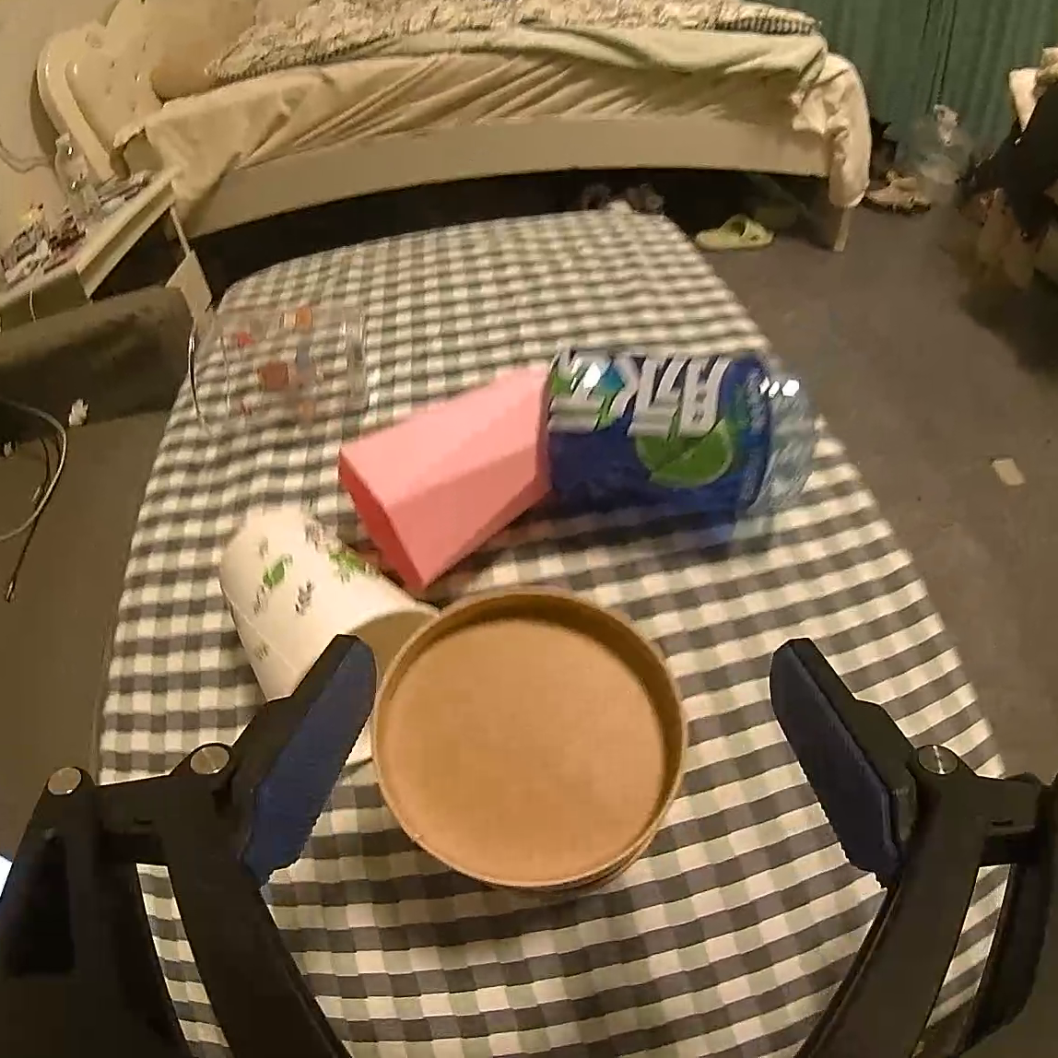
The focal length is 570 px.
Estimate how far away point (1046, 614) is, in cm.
74.6
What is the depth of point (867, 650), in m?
0.216
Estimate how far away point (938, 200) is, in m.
1.877
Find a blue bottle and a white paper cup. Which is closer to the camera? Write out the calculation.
Blue bottle: pixel (712, 436), depth ≈ 21.5 cm
White paper cup: pixel (293, 585), depth ≈ 16.7 cm
Comparison: 16.7 < 21.5
Closer to the camera: white paper cup
